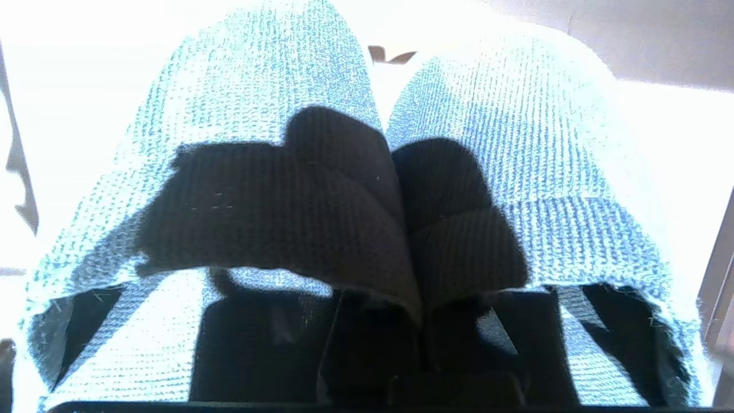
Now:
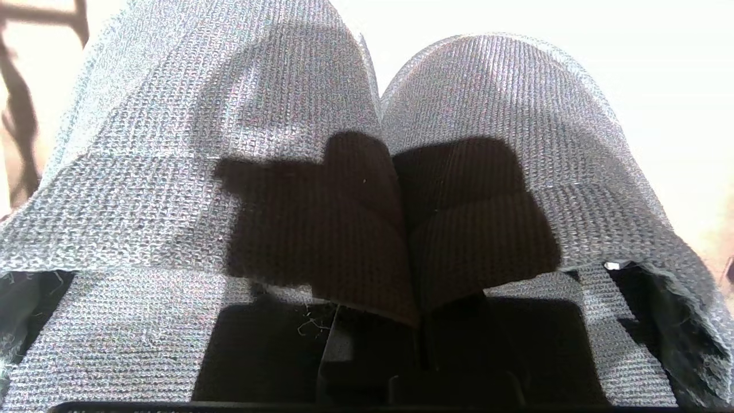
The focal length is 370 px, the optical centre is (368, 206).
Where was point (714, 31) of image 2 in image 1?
[648, 125]
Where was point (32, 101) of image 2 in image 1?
out of view
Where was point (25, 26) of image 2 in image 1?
out of view
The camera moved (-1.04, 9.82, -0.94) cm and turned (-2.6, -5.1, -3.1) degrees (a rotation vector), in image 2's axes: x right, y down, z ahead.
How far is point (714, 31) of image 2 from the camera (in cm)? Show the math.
Match in image 1: (648, 125)
Lens distortion: small
Without the rotation = (648, 125) rotated by (2.6, 5.1, 3.1) degrees = (712, 118)
Shift in y = 118 - 31 = 87 px
Pixels from centre = 118 - 206 = -88 px
Depth = (focal length * move down - pixels from centre * move ahead) / shift = (370 * 9.82 - (-88) * (-0.94)) / 87 = (3633.4 - 82.72) / 87 = 3550.68 / 87 = 40.8 cm
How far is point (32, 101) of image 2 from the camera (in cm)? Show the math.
Match in image 1: out of view, so can't triangulate
Depth by eye: about 44.3 cm
